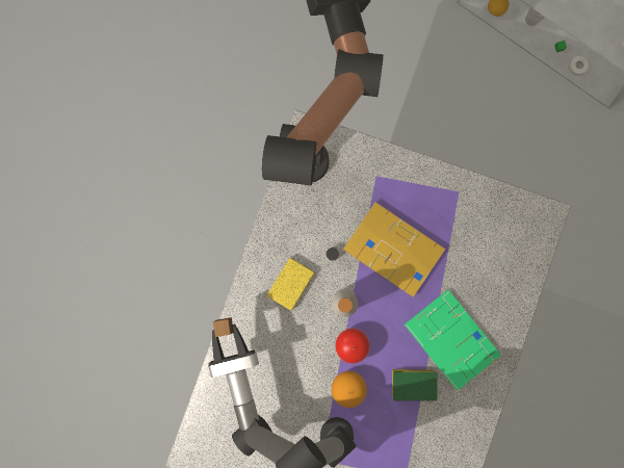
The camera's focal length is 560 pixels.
Of the spot at pixel <156, 131> and the book seen at <452, 339>, the one farther from the camera is the spot at pixel <156, 131>.
Of the spot at pixel <409, 141> and the sponge seen at <414, 385>, the one farther from the camera is the spot at pixel <409, 141>.
Of the spot at pixel <148, 287> and the spot at pixel <256, 447>, the one farther from the camera is the spot at pixel <148, 287>.
Of the spot at pixel <420, 257> and the spot at pixel <179, 134>, the one farther from the camera is the spot at pixel <179, 134>.
Of the spot at pixel <306, 85> and the bottle seen at <344, 303>, the one farther from the camera is the spot at pixel <306, 85>.
The straight-line distance between the sponge seen at <414, 385> and the book seen at <452, 339> is 0.5 ft.
